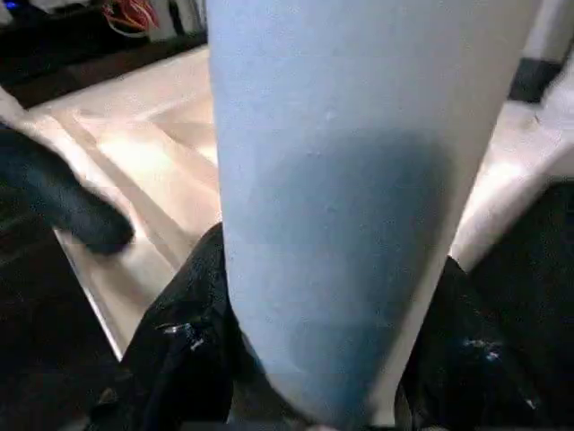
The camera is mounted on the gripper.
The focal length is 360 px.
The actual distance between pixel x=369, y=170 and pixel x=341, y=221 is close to 1 centimeter.
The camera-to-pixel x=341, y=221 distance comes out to 5 centimeters.
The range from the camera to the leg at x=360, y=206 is 5 centimeters.
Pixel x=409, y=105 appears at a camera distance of 4 centimeters.
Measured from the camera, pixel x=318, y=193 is 5 centimeters away.
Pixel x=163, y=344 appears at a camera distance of 6 centimeters.
